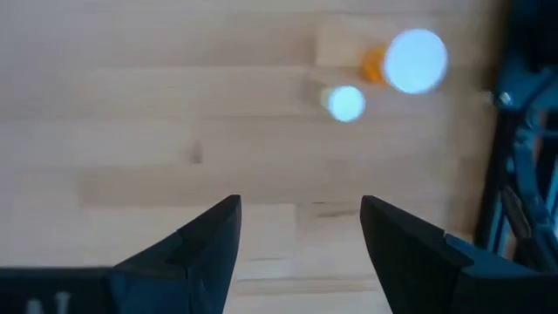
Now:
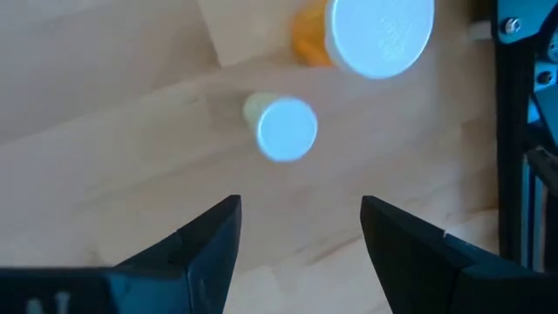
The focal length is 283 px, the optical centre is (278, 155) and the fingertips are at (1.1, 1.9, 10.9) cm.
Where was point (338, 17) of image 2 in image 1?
[394, 50]
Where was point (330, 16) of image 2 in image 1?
[388, 46]
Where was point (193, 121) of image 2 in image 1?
[286, 91]
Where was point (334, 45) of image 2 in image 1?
[386, 64]
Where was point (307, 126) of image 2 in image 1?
[358, 104]
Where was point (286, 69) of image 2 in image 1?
[354, 79]
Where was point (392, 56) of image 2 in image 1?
[415, 78]
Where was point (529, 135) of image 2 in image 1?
[504, 179]
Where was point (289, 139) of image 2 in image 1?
[347, 106]
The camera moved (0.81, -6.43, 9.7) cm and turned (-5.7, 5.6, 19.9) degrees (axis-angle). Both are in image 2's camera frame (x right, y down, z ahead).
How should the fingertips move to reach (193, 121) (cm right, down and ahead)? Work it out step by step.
Match in image 1: (286, 91)
Lens distortion: small
Corrected for the turn = (286, 91) rotated by (5.7, -5.6, -19.9) degrees = (231, 67)
Disparity in y = 67 - 121 = -54 px
Pixels from centre = 67 - 155 = -88 px
Depth = (focal length * move down - pixels from centre * move ahead) / disparity = (283 * (-6.43) - (-88) * 9.7) / (-54) = (-1819.69 - (-853.6)) / (-54) = -966.09 / (-54) = 17.9 cm
Right of the camera = (x - centre x) * depth / focal length = (193 - 278) * 17.9 / 283 = -5.4 cm
Down from the camera = (y - centre y) * depth / focal length = (121 - 155) * 17.9 / 283 = -2.2 cm
Offset = (right, down, depth) - fingertips = (-5.4, -2.2, 17.9) - (1.1, 1.9, 10.9) = (-6.5, -4.1, 7.0) cm
Between the fingers? no
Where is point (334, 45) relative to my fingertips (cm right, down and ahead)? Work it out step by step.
Match in image 1: (386, 64)
Lens distortion: small
Corrected for the turn = (386, 64) rotated by (5.7, -5.6, -19.9) degrees = (317, 8)
Disparity in y = 8 - 45 = -37 px
Pixels from centre = 8 - 155 = -147 px
Depth = (focal length * move down - pixels from centre * move ahead) / disparity = (283 * (-6.43) - (-147) * 9.7) / (-37) = (-1819.69 - (-1425.9)) / (-37) = -393.79 / (-37) = 10.6 cm
Right of the camera = (x - centre x) * depth / focal length = (334 - 278) * 10.6 / 283 = 2.1 cm
Down from the camera = (y - centre y) * depth / focal length = (45 - 155) * 10.6 / 283 = -4.1 cm
Offset = (right, down, depth) - fingertips = (2.1, -4.1, 10.6) - (1.1, 1.9, 10.9) = (1.0, -6.0, -0.3) cm
Between the fingers? no
